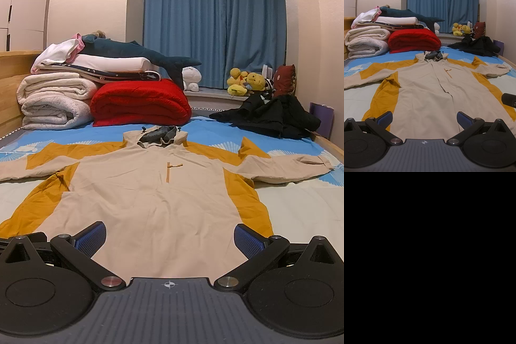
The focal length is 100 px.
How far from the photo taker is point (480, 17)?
140.9 centimetres

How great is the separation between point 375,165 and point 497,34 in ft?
6.91

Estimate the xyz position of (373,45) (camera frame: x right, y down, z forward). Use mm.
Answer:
(-621, -449, 886)

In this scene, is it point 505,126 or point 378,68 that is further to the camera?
point 378,68

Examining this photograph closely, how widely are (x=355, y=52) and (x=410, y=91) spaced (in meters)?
1.05

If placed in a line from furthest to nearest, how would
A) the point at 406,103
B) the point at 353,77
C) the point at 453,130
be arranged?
1. the point at 353,77
2. the point at 406,103
3. the point at 453,130

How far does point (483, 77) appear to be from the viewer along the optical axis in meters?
0.55

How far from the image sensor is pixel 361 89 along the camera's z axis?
442 mm

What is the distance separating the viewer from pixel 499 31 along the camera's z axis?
125.0 centimetres

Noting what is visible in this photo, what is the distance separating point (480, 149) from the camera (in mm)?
47

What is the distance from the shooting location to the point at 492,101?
1.237ft

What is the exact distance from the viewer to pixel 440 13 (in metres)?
1.74

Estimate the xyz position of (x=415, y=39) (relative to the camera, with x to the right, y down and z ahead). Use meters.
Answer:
(-0.149, -0.489, 0.946)

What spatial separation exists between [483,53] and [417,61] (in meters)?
0.84

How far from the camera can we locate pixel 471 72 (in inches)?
24.27

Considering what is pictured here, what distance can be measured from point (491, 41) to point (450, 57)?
0.70 metres

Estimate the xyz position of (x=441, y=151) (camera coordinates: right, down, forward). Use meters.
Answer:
(0.007, 0.040, 0.050)

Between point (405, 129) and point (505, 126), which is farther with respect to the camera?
point (405, 129)

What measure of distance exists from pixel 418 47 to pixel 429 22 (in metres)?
0.39

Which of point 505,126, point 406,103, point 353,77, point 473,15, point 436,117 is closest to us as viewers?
point 505,126

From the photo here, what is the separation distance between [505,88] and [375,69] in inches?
32.83

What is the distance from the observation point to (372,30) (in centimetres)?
84.2

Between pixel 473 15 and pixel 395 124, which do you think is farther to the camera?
pixel 473 15
